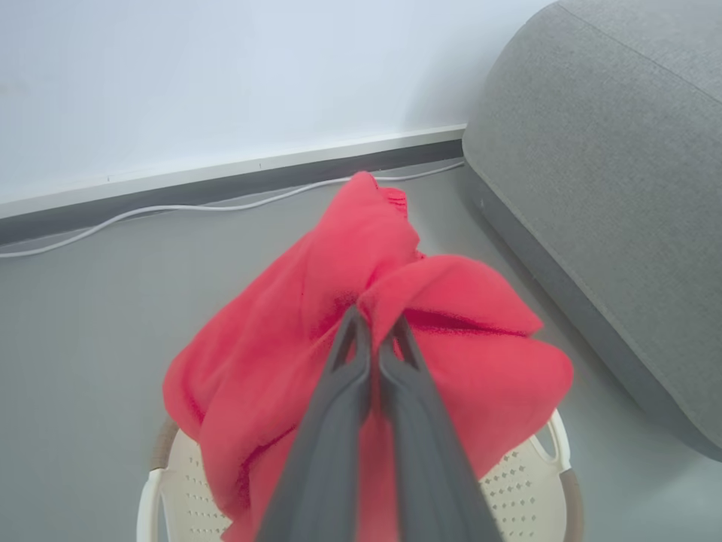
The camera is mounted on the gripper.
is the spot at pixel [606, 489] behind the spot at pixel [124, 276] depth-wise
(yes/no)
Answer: No
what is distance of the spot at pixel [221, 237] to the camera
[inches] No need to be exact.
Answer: About 23 in from the camera.
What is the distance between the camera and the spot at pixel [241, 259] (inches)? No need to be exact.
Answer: Its depth is about 22 in.
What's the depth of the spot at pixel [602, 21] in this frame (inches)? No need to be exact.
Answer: The depth is 15 in.
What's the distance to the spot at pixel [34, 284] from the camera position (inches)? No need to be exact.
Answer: The spot at pixel [34, 284] sits about 20 in away.
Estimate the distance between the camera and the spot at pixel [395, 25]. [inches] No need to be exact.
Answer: Roughly 21 in.
